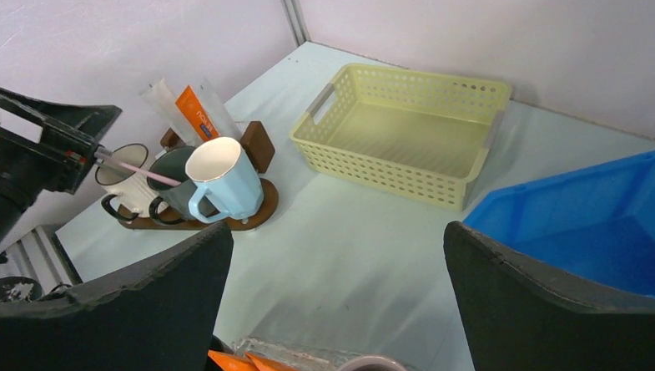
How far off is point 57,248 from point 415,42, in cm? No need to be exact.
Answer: 79 centimetres
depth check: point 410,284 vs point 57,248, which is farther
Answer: Point 57,248
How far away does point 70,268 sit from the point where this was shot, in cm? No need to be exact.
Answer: 64 centimetres
